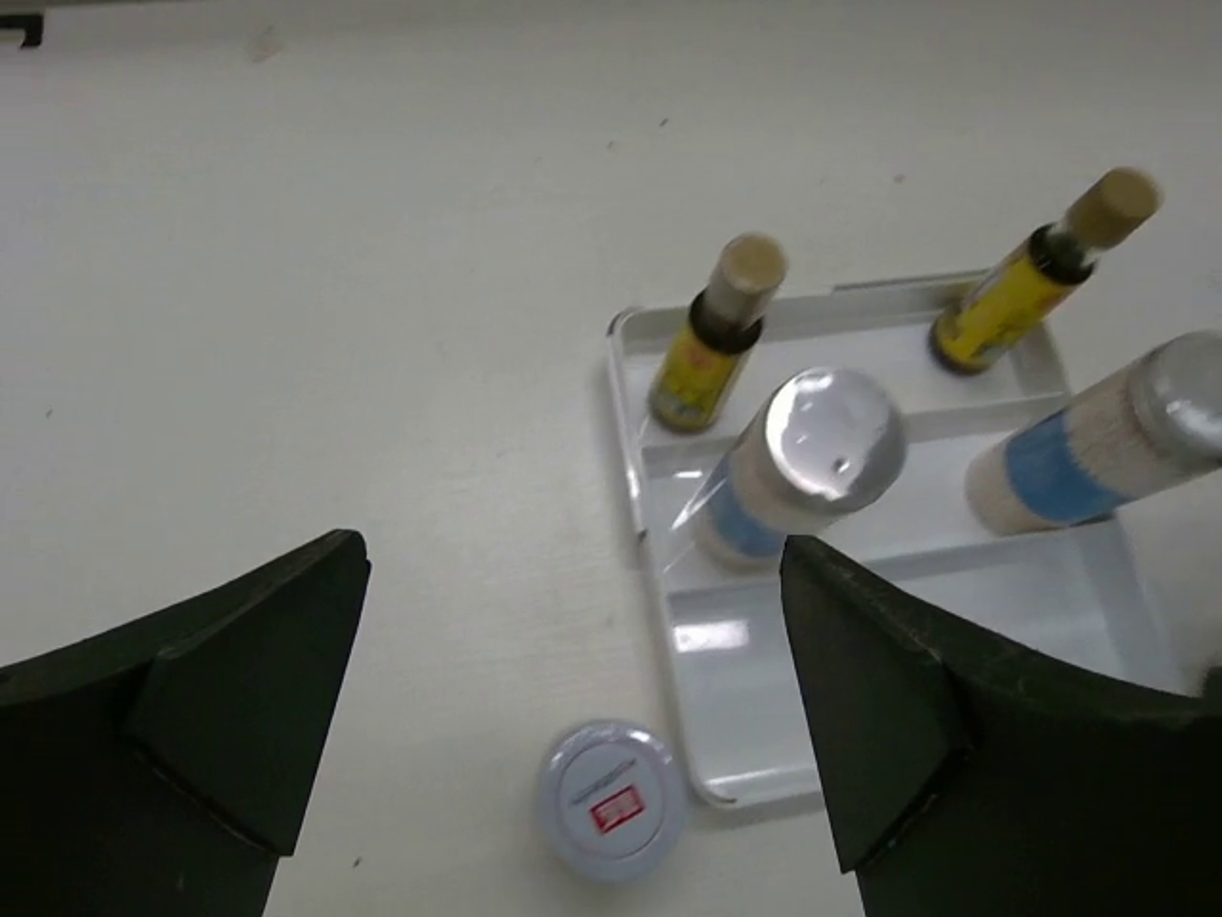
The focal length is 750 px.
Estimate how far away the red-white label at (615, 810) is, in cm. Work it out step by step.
Real size: about 2.0 cm
Opposite edges: (595, 821), (641, 798)
Size in pixels = sqrt((641 - 595)^2 + (821 - 798)^2) = 51 px
Depth = focal length * real size / size in pixels = 750 * 2.0 / 51 = 29.4 cm
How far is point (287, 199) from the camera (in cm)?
49.9
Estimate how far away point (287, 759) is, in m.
0.114
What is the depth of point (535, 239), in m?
0.499
